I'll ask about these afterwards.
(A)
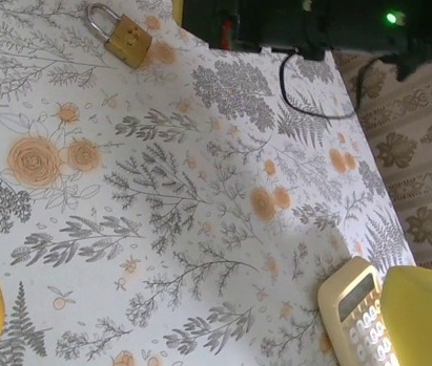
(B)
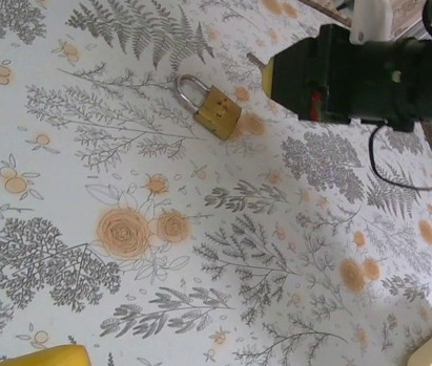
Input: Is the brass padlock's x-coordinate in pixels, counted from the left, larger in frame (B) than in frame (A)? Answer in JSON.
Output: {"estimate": "yes"}
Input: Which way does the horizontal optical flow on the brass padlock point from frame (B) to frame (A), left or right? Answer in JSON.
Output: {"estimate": "left"}
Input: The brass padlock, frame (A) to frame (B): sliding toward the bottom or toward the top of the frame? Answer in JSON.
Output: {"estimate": "toward the bottom"}
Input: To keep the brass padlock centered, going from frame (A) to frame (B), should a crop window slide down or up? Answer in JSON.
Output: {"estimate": "down"}
